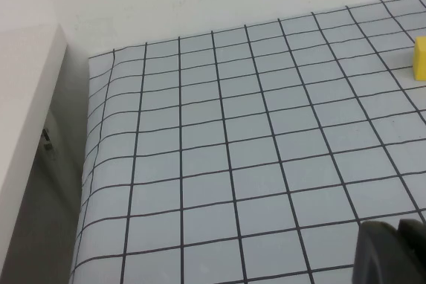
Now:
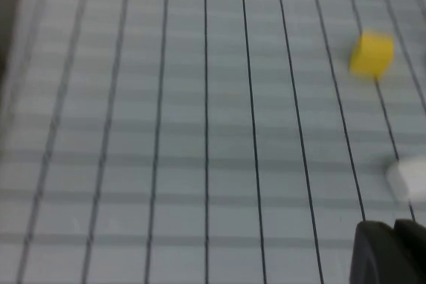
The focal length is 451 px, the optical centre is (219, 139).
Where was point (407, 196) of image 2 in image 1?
out of view
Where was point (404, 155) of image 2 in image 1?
out of view
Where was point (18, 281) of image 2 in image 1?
out of view
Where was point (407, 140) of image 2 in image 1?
out of view
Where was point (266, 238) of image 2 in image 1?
hidden
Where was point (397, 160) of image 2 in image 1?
out of view
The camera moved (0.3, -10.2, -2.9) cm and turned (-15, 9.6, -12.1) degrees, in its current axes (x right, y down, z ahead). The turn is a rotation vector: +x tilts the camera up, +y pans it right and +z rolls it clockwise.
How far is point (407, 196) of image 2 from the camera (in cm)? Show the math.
Same point in image 1: out of view, so can't triangulate
Depth by eye ≈ 47.0 cm
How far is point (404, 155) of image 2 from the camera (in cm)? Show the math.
Same point in image 1: out of view, so can't triangulate
Depth by eye ≈ 51.6 cm
